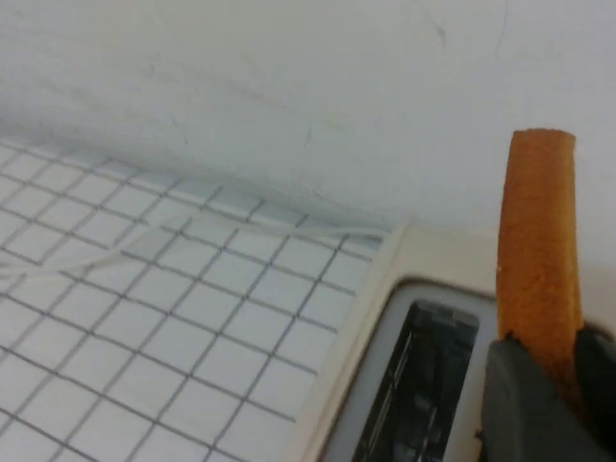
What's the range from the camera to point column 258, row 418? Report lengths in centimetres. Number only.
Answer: 41.2
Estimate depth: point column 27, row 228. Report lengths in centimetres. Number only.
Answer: 59.8
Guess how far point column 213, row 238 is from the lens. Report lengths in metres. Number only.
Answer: 0.561
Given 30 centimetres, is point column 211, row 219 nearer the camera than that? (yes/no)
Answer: No
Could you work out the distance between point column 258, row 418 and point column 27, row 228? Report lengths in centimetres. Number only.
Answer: 33.9
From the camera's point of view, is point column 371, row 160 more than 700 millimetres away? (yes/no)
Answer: No
